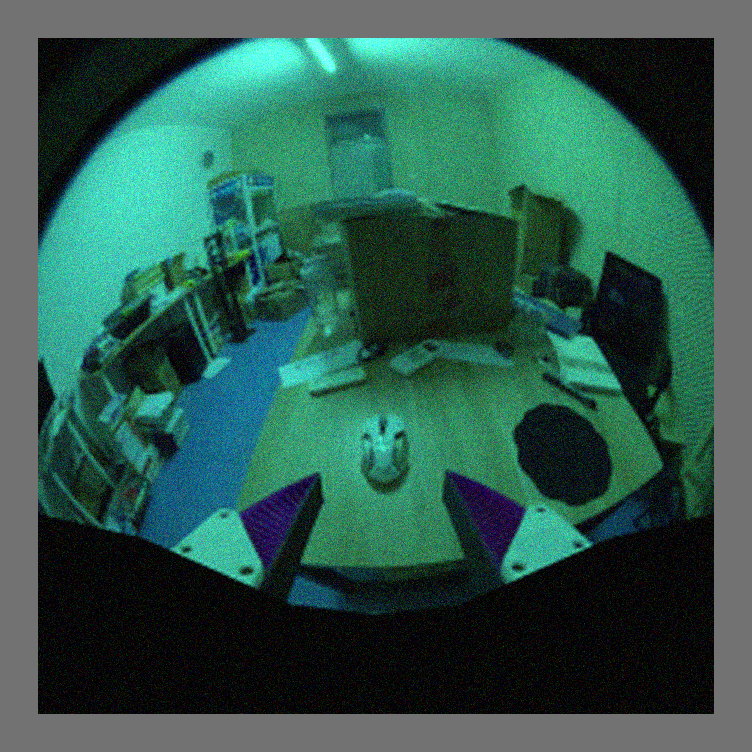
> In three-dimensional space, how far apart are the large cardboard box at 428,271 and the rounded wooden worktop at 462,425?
34.2 cm
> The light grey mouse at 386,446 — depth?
35.8 cm
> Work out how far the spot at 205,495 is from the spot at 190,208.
318.4 cm
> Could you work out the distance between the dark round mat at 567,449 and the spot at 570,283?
176.9 cm
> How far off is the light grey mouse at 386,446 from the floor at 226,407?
167.7 cm
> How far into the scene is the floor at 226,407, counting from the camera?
164.2 cm
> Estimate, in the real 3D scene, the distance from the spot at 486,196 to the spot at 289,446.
411.5 cm
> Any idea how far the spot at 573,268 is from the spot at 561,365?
174.5 cm
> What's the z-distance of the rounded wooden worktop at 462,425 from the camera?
42.5 cm
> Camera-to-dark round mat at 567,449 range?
34.3 cm
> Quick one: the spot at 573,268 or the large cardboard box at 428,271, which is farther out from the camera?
the spot at 573,268
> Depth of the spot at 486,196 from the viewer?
294.5 cm
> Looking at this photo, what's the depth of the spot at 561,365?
50.3 cm
